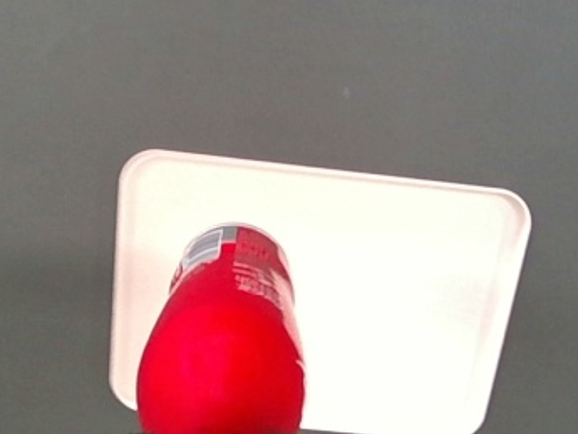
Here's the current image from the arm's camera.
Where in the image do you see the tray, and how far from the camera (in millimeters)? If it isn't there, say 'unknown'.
[404, 317], 629 millimeters
